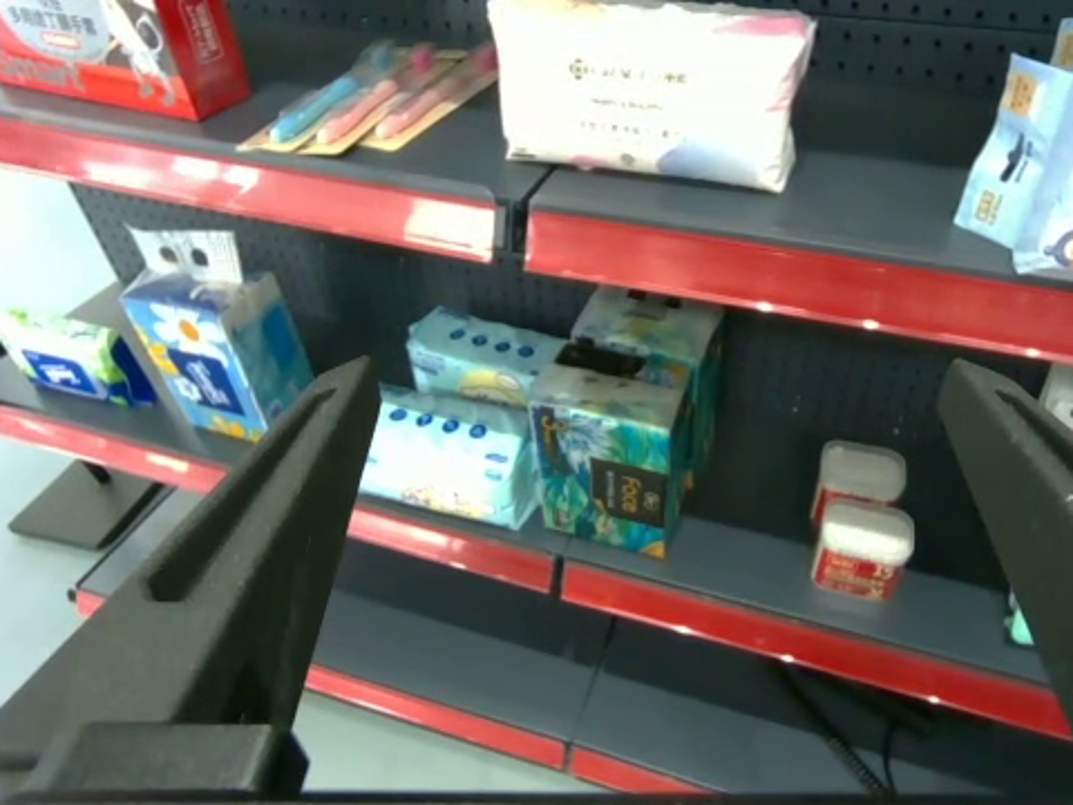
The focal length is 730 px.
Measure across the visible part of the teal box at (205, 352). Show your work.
Real span ≈ 15.0 cm
Opposite edges: (163, 376), (285, 309)
Span in the image = √((285 − 163)² + (376 − 309)²) = 139 px
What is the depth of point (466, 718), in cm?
94.6
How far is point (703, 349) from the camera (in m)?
0.684
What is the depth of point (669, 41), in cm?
44.2
